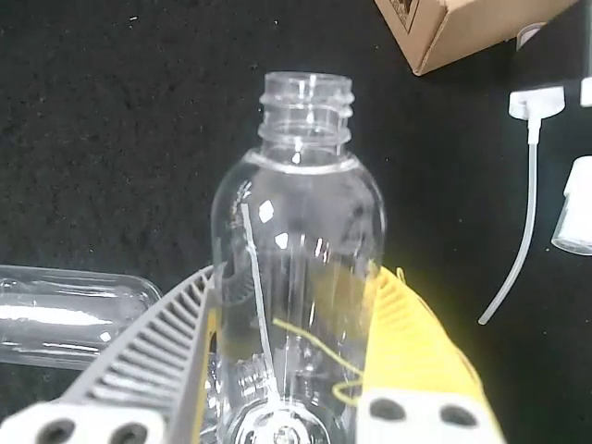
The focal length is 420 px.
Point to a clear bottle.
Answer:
[303,214]

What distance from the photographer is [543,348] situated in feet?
0.643

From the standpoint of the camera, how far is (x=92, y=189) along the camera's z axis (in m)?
0.244

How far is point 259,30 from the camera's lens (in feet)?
0.839

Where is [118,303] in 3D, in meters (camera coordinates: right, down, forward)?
(-0.088, 0.046, 0.221)

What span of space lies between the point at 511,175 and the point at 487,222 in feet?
0.093

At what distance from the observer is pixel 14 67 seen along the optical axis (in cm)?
27.0

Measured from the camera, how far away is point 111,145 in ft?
0.822

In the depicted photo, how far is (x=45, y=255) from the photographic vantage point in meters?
0.237

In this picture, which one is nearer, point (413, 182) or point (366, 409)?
point (366, 409)

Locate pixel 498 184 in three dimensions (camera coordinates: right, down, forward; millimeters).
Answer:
(108, -16, 216)

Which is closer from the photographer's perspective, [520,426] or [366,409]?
[366,409]

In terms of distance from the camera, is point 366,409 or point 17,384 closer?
point 366,409

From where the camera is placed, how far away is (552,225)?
20.8cm

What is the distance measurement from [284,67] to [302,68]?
1.1 centimetres

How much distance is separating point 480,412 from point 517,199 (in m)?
0.168

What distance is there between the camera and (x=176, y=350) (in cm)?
9.4

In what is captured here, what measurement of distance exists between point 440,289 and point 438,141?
0.256ft
